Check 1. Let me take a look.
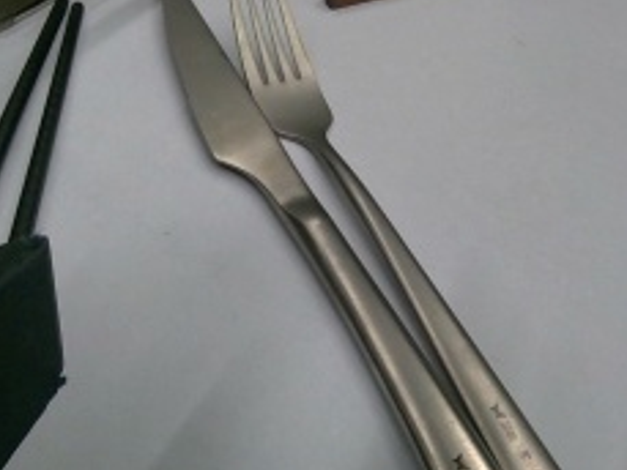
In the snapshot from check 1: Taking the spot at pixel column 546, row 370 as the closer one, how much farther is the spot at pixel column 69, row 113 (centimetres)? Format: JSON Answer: {"value_cm": 3.1}
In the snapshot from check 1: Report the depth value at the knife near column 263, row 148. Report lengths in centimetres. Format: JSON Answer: {"value_cm": 17.5}
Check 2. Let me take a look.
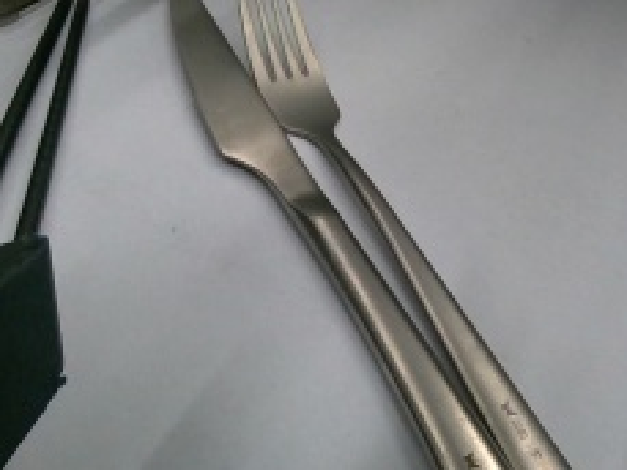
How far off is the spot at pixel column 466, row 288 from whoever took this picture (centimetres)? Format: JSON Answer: {"value_cm": 15.9}
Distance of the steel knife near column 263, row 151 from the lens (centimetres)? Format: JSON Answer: {"value_cm": 17.3}
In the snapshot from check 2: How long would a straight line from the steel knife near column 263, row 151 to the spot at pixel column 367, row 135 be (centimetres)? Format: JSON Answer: {"value_cm": 3.7}
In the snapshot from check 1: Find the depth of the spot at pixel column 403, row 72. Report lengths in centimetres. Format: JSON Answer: {"value_cm": 21.6}
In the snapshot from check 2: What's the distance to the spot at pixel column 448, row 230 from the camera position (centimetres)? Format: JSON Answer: {"value_cm": 17.1}
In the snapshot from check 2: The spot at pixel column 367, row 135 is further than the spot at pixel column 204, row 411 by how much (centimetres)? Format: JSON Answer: {"value_cm": 6.1}
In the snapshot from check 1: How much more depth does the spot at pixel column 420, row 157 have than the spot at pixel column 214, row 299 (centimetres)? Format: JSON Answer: {"value_cm": 4.2}
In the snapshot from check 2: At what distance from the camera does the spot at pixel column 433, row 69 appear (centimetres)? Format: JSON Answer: {"value_cm": 21.8}
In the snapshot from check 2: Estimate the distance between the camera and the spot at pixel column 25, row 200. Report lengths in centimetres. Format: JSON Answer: {"value_cm": 15.3}
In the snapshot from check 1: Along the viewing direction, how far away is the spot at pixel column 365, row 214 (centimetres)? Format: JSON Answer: {"value_cm": 16.6}
